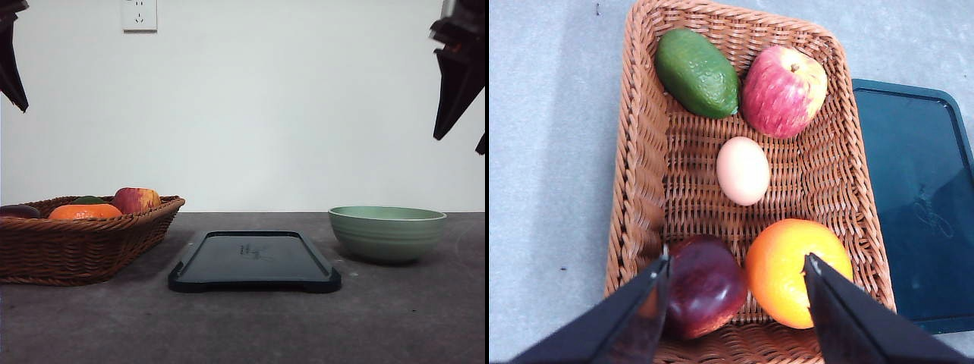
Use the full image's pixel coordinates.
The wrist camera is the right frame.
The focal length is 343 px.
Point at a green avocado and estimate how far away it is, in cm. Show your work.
Position in the image: (697, 71)
Edge pixels: (660, 38), (736, 112)
Span in pixels = sqrt((736 - 660)^2 + (112 - 38)^2) = 106 px
Physical span ≈ 8.7 cm
Depth = focal length * physical span / span in pixels = 343 * 8.7 / 106 = 28.2 cm
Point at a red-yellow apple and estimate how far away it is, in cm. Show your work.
Position in the image: (782, 88)
Edge pixels: (762, 133), (802, 53)
Span in pixels = sqrt((802 - 762)^2 + (133 - 53)^2) = 89 px
Physical span ≈ 7.6 cm
Depth = focal length * physical span / span in pixels = 343 * 7.6 / 89 = 29.3 cm
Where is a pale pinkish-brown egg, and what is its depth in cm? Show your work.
Position in the image: (743, 170)
Edge pixels: (743, 136), (743, 205)
Span in pixels = 205 - 136 = 69 px
Physical span ≈ 5.8 cm
Depth = focal length * physical span / span in pixels = 343 * 5.8 / 69 = 28.8 cm
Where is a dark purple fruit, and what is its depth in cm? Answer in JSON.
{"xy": [705, 286], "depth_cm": 21.4}
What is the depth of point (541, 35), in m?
0.321
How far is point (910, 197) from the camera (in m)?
0.370
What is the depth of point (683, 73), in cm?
28.1
